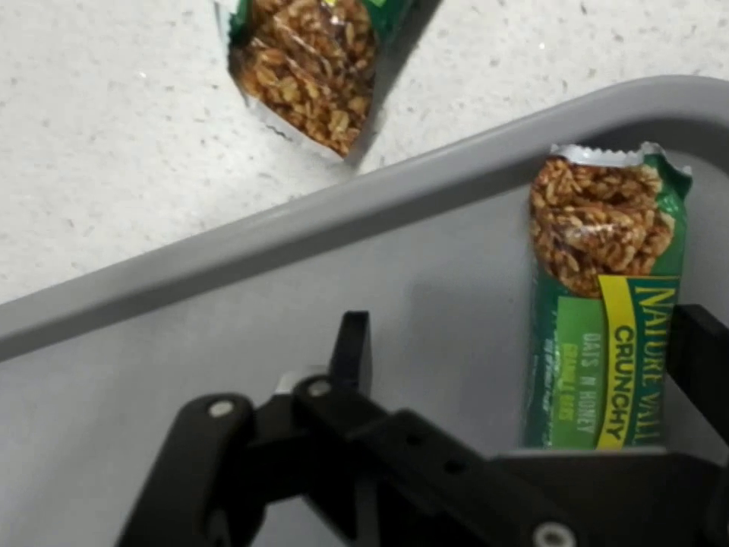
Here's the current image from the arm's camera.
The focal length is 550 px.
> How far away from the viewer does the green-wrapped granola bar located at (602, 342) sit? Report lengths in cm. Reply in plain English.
It's roughly 15.7 centimetres from the lens.
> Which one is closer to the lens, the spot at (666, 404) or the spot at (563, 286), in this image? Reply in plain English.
It looks like the spot at (563, 286) is nearer.
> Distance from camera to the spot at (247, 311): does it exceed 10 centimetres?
Yes.
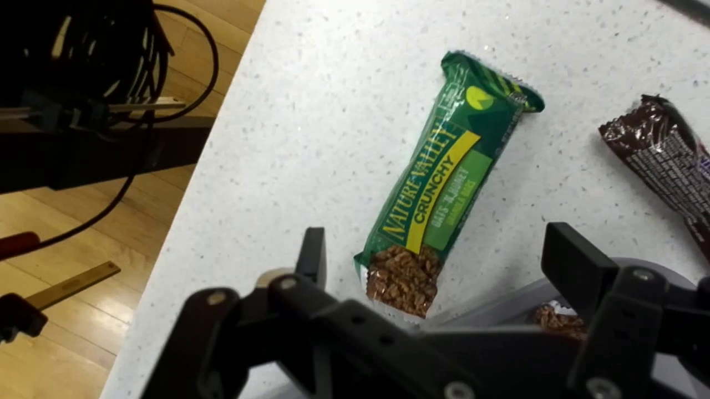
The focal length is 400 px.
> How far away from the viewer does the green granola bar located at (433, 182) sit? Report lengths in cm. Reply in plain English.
It's roughly 20.1 centimetres from the lens.
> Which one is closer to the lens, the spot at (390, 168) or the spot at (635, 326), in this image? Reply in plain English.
It looks like the spot at (635, 326) is nearer.
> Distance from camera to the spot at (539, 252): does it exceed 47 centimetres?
No.
